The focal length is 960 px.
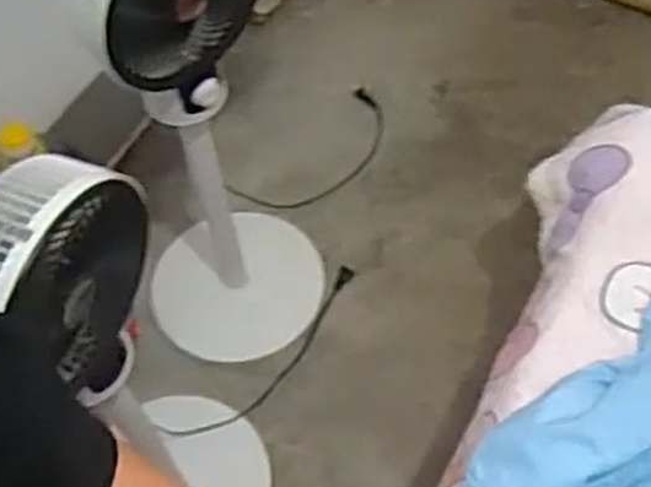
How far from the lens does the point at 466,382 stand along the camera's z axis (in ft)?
5.083

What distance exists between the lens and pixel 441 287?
166.3 centimetres

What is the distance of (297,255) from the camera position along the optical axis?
1.716 m

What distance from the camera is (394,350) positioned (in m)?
1.607

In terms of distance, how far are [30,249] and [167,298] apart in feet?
3.018

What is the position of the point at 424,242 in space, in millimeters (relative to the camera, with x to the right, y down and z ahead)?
(178, -2, 1721)

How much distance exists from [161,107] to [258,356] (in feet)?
1.853

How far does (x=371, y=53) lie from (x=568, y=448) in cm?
127.8

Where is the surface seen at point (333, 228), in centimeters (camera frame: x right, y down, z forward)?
(1.6, -2.8, 181.7)

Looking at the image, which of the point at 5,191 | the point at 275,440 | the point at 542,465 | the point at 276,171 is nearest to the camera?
the point at 5,191

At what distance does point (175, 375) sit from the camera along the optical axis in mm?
1605

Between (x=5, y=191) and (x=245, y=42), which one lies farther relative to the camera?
(x=245, y=42)

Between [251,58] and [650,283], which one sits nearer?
[650,283]

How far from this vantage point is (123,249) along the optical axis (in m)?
0.888

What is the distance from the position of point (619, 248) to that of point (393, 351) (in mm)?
604

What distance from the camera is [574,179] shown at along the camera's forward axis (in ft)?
4.007

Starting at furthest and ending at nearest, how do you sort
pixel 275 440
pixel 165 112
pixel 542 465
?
1. pixel 275 440
2. pixel 165 112
3. pixel 542 465

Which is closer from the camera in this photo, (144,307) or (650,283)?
(650,283)

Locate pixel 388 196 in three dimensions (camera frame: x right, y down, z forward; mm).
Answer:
(117, -87, 1773)

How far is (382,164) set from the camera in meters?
1.810

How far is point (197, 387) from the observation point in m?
1.595

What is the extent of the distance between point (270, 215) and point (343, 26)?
515 mm

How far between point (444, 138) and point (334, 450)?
700 mm
